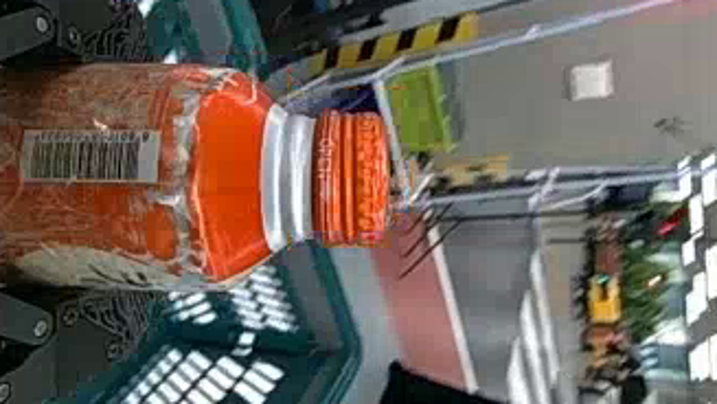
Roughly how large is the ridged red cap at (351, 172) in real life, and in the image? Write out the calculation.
Actual size ≈ 3.8 cm
Opposite edges: (351, 115), (351, 244)
Size in the image = 244 − 115 = 129 px
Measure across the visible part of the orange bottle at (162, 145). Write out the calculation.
Actual size ≈ 6.3 cm
Opposite edges: (162, 66), (162, 288)
Size in the image = 288 − 66 = 222 px
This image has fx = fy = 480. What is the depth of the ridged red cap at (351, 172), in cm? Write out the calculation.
Distance from the camera = focal length × actual size / size in the image = 480 × 3.8 / 129 = 14.1 cm
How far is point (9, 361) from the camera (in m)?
0.117
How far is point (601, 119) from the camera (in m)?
1.830
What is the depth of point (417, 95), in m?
1.793
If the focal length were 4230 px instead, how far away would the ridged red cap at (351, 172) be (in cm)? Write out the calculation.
Distance from the camera = focal length × actual size / size in the image = 4230 × 3.8 / 129 = 124.6 cm
